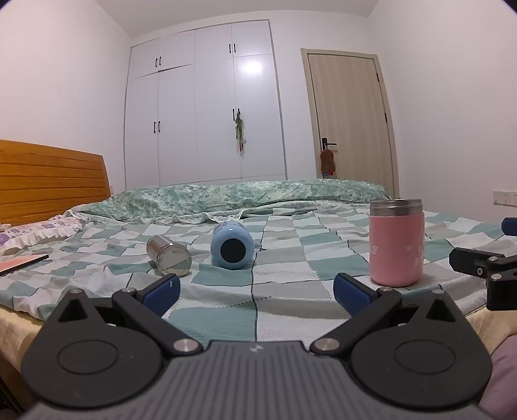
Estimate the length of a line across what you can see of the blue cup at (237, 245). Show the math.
Actual size ≈ 8.0 cm
Endpoints: (211, 245), (254, 245)
Apparent size = 254 - 211 = 43 px
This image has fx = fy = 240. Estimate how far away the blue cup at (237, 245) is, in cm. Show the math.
Depth = focal length · actual size / apparent size = 240 · 8.0 / 43 = 44.7 cm
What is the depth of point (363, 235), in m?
0.595
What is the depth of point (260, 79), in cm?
225.1
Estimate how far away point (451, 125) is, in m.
1.367
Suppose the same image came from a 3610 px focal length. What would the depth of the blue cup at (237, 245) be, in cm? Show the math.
Depth = focal length · actual size / apparent size = 3610 · 8.0 / 43 = 671.6 cm
